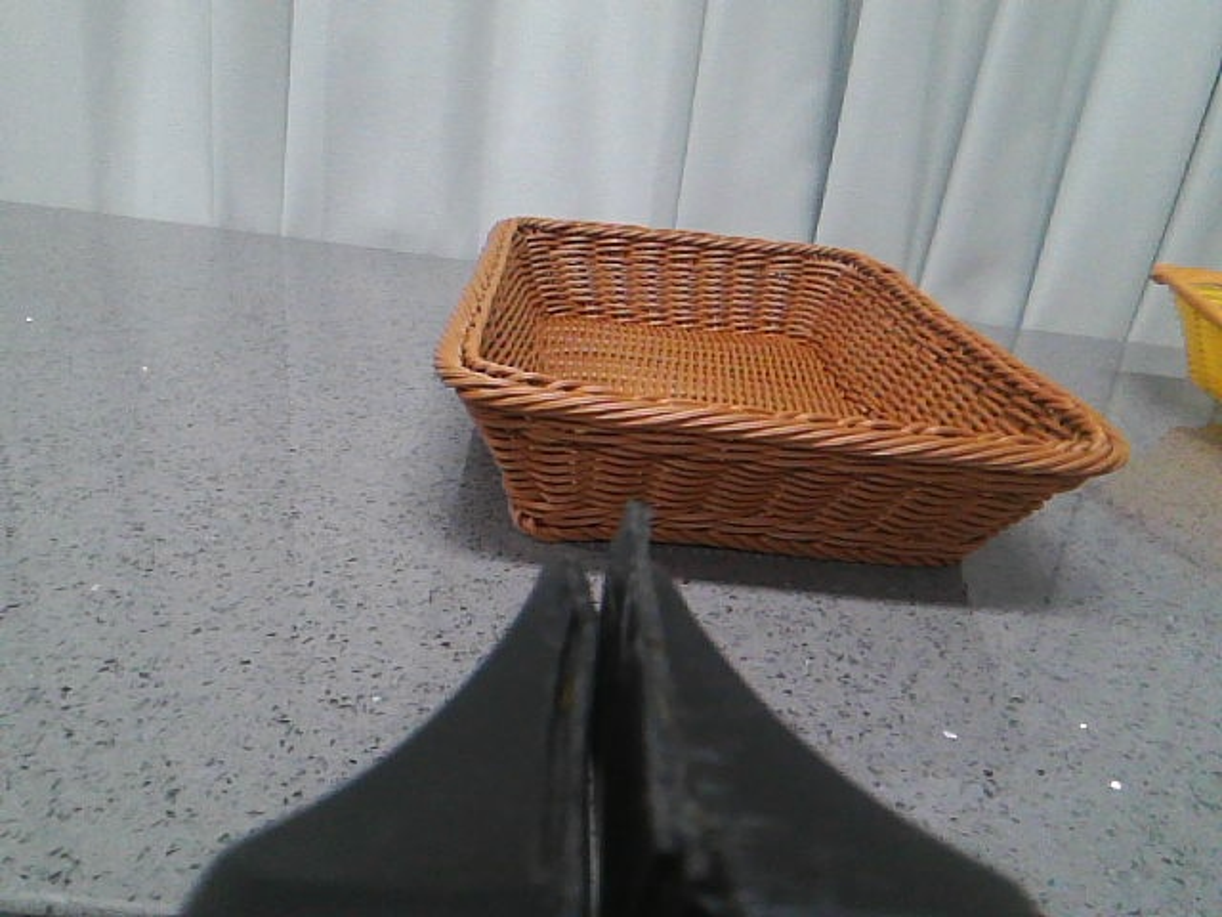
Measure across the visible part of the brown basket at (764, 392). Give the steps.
Physical size ≈ 23.9 cm
Edges: (437, 371), (1109, 423)
Size in pixels = √((1109 − 437)² + (423 − 371)²) = 674 px
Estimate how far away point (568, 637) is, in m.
0.099
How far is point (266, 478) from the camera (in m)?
0.366
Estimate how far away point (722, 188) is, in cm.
75.7
